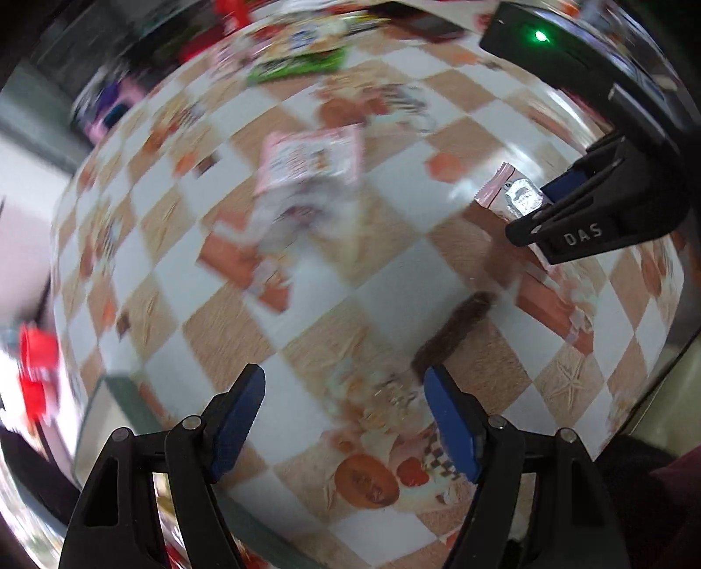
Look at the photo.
foreground pick, the point at 394,71 vs the point at 319,493	the point at 319,493
the point at 412,72 distance from lens	226 millimetres
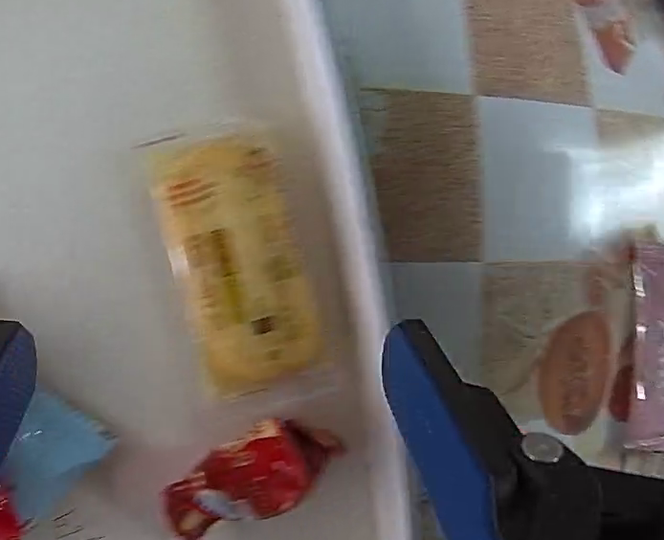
the point at 347,258 distance from lens	203 millimetres
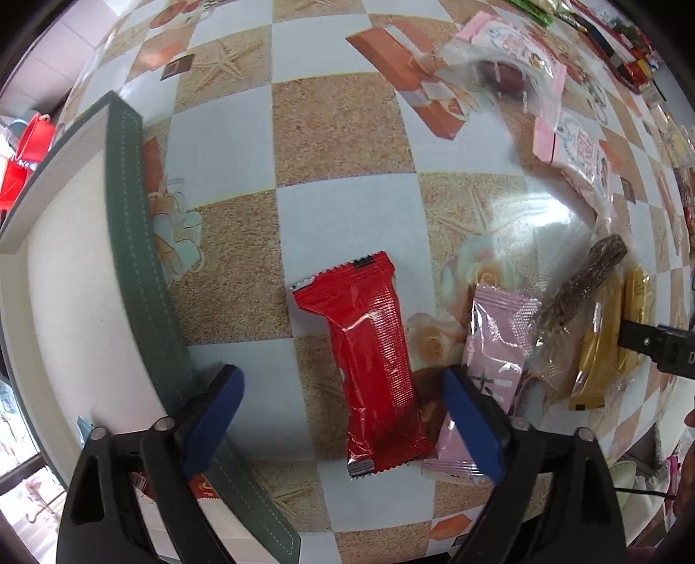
the point at 206,273 distance from lens	111 millimetres
